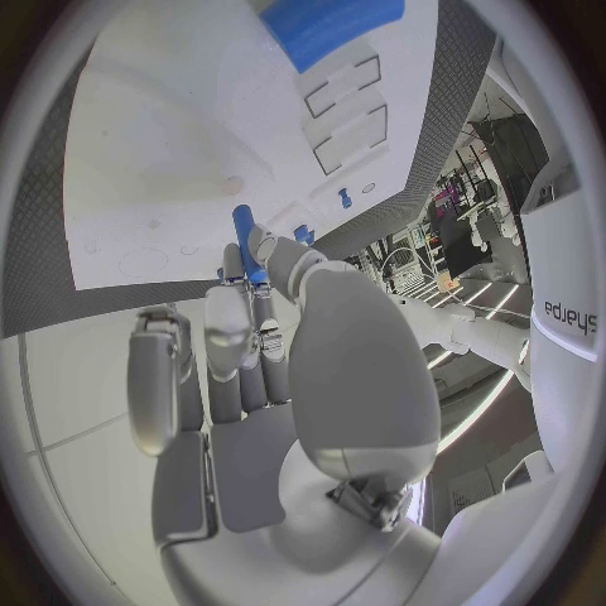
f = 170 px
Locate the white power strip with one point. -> Not found.
Distance of point 268,164 from the lens? Round it. Spell it out. -> Thirteen centimetres.
